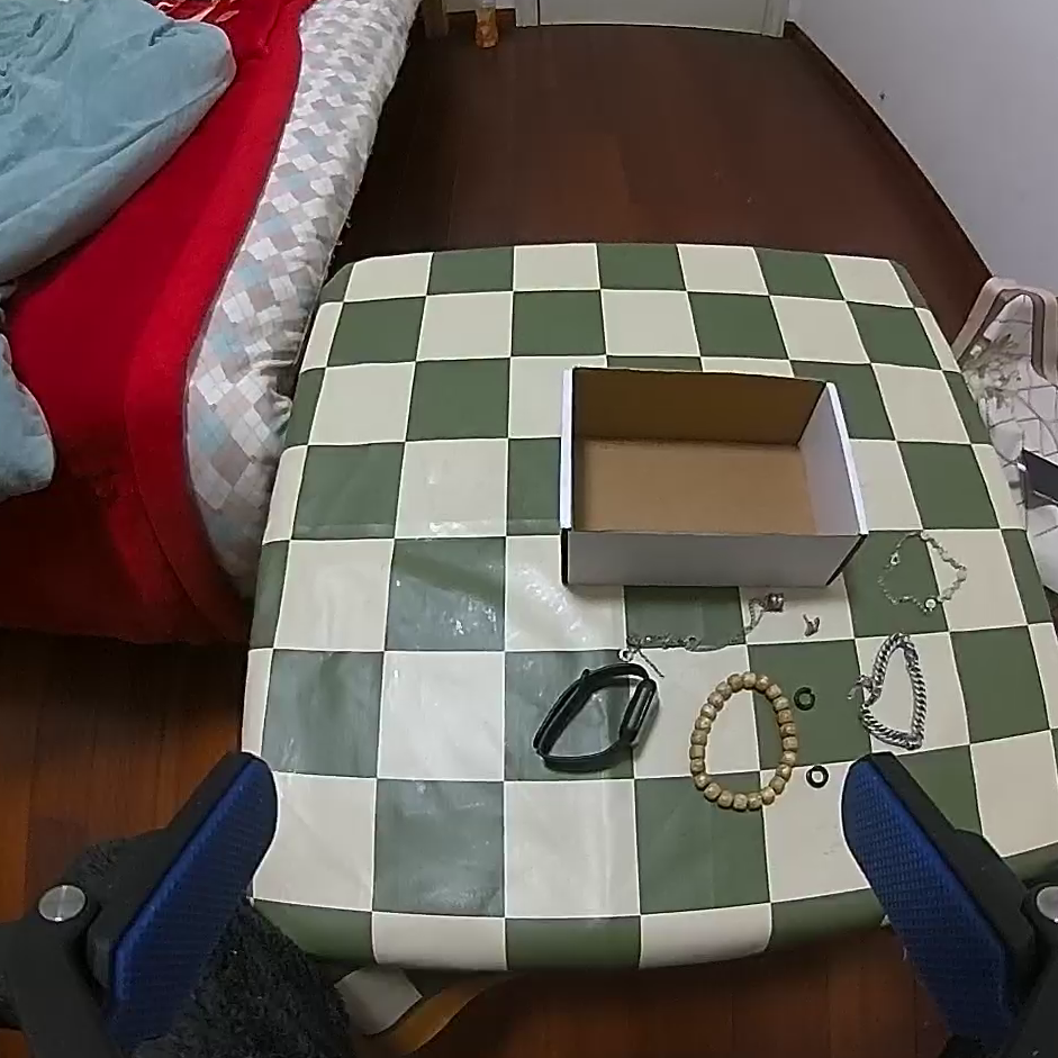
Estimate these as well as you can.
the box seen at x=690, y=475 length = 18.9 cm.
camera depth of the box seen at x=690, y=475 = 45.2 cm.
